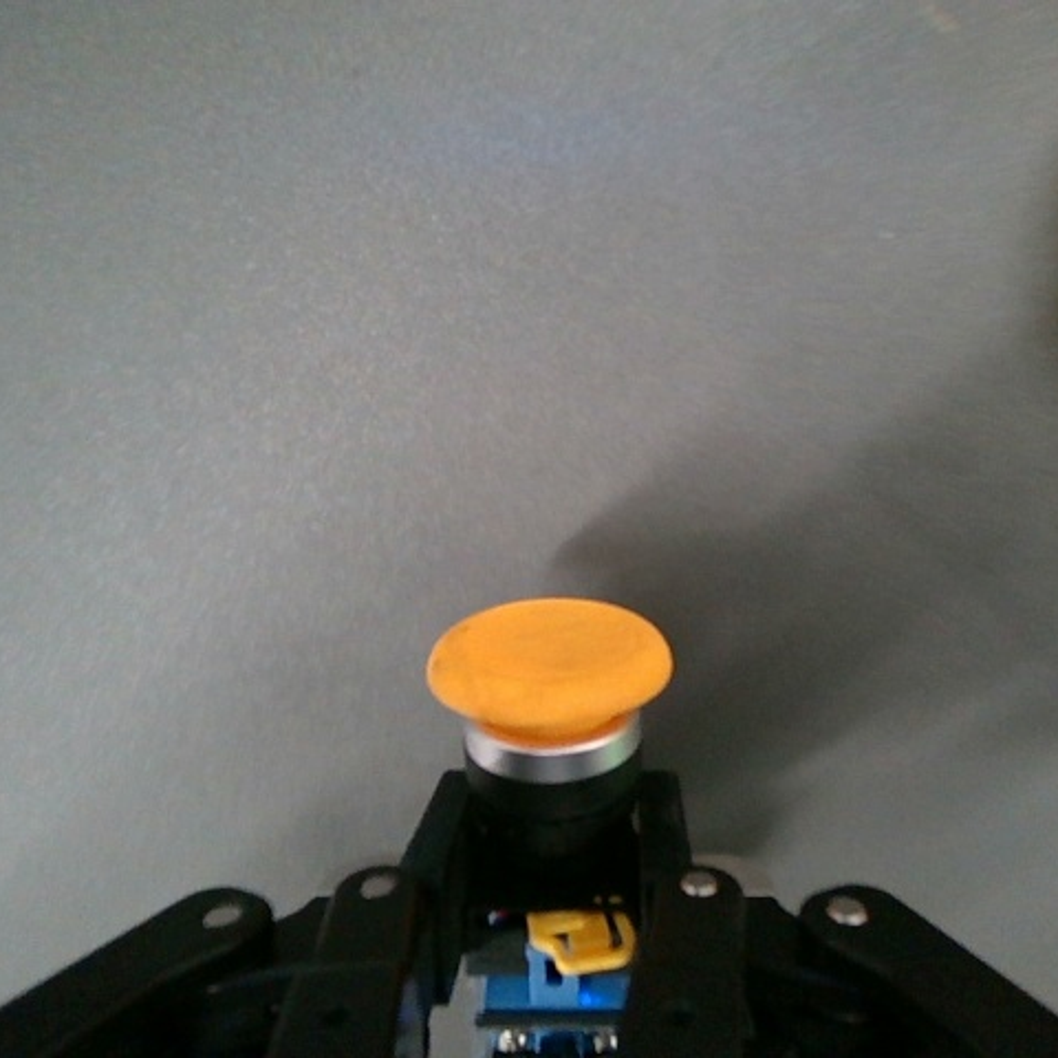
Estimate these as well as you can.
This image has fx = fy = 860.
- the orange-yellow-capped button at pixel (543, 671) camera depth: 129 mm
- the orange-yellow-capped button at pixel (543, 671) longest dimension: 37 mm
